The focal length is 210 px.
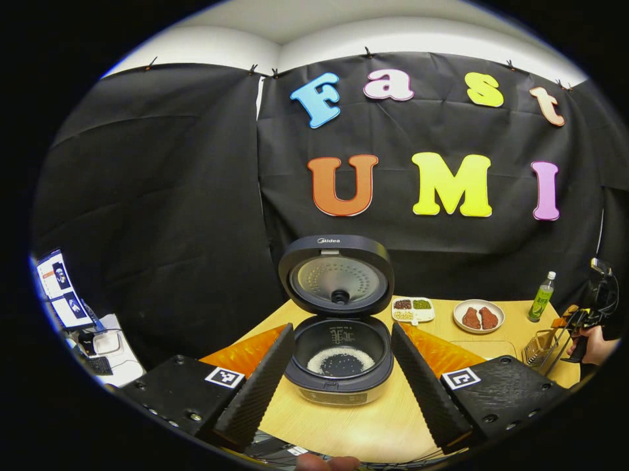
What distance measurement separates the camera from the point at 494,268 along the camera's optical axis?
61.5 cm

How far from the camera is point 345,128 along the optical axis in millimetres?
801

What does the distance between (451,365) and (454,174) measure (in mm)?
825

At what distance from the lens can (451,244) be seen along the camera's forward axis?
697mm

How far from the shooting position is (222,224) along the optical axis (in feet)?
2.85

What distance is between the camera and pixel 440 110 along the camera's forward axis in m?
0.60

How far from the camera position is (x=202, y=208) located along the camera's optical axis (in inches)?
31.00

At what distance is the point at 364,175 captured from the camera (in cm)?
81.3

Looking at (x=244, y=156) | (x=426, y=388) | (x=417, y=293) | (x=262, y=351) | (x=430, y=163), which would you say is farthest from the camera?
(x=244, y=156)

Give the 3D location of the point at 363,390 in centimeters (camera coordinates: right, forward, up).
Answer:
(6.4, 24.3, -28.7)

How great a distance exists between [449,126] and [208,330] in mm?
1460

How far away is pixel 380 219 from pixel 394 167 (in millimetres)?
251

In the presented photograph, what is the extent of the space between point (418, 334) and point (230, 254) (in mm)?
920

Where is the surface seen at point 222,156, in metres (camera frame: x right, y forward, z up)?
(-0.428, 0.816, 0.398)

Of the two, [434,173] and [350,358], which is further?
[434,173]

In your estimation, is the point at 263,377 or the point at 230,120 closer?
the point at 263,377

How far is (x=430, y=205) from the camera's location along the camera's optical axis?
0.72m

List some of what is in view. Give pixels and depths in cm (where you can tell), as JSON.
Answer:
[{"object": "wire chopstick holder", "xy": [537, 348]}, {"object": "rice cooker", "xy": [339, 366], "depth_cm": 39.7}]
